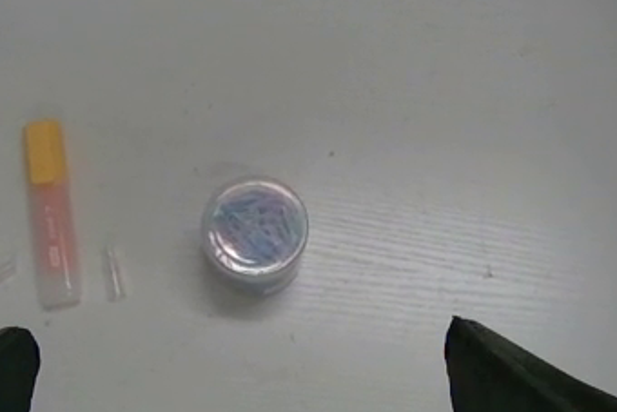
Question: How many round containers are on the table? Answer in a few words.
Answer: Just one

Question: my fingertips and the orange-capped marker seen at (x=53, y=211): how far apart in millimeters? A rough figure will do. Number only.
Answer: 311

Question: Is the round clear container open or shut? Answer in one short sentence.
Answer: The round container is shut.

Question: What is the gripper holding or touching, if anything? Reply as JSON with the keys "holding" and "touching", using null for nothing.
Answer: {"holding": null, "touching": null}

